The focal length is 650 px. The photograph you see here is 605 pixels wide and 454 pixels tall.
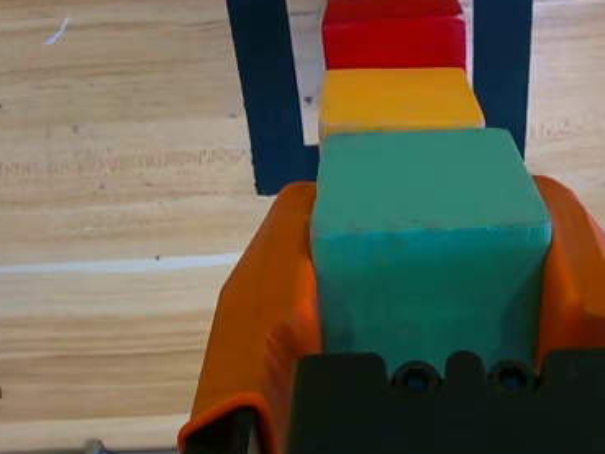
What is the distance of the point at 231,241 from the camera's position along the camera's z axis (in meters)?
0.267

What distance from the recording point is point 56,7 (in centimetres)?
22.0

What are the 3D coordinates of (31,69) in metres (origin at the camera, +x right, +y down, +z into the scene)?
(-0.094, -0.056, 0.234)

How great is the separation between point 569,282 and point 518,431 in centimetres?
4.0

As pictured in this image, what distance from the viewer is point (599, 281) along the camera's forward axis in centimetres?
10.0

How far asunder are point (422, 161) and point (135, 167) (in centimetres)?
15.2

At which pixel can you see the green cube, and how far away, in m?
(430,212), 0.113 m

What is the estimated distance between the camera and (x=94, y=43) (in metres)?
0.226

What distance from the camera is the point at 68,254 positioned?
0.912ft

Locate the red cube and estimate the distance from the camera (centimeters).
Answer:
(392, 30), 17.1 centimeters

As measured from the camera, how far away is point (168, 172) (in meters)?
0.252

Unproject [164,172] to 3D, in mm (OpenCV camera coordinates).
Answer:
(-52, -21, 252)

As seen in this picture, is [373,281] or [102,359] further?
[102,359]

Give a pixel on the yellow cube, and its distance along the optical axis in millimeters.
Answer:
[399,102], 152 millimeters

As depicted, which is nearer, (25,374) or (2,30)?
(2,30)

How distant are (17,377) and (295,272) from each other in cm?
25.3

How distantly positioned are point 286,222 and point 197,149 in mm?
128

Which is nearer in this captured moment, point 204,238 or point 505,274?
point 505,274

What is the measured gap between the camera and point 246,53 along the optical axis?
0.222m

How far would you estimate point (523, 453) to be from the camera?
2.69 inches
